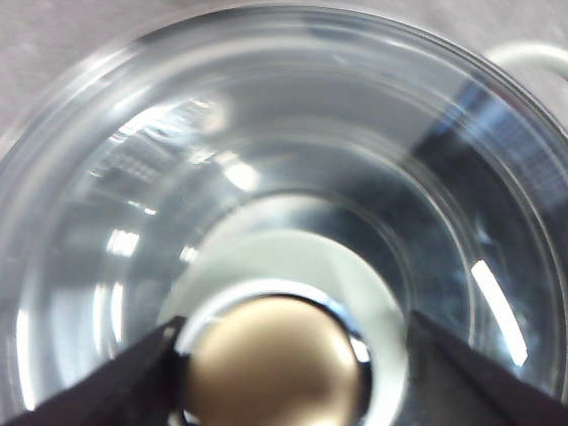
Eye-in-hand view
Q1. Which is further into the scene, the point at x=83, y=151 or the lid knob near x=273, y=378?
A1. the point at x=83, y=151

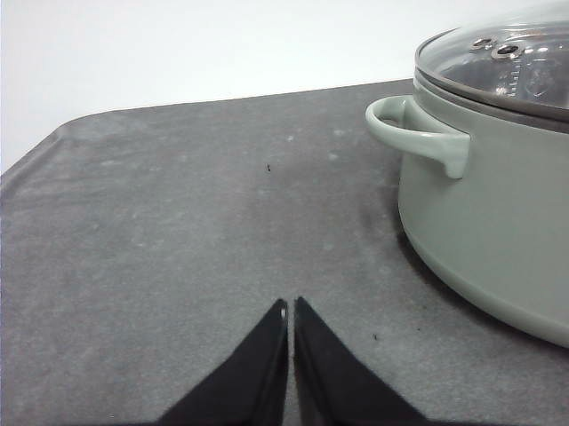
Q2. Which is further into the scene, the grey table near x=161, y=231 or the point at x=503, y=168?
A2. the grey table near x=161, y=231

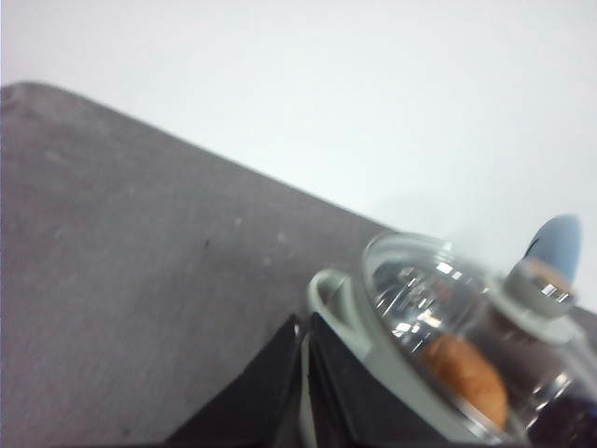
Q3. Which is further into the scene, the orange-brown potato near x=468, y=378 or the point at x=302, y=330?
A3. the orange-brown potato near x=468, y=378

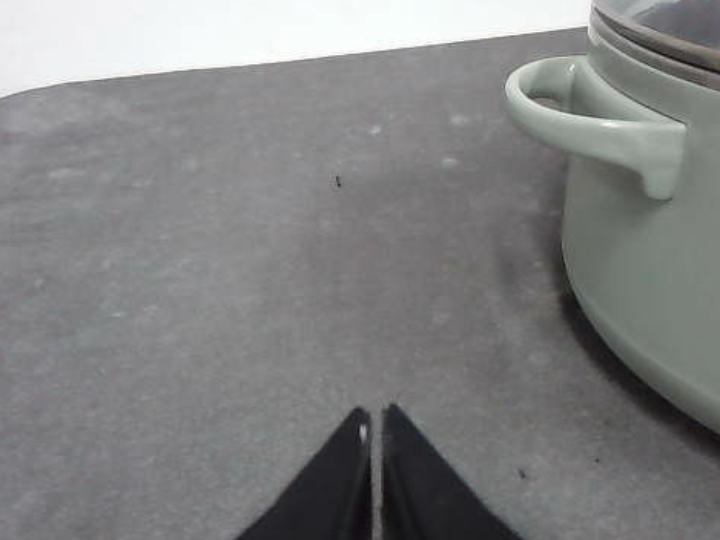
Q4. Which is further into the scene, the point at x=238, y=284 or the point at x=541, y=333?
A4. the point at x=238, y=284

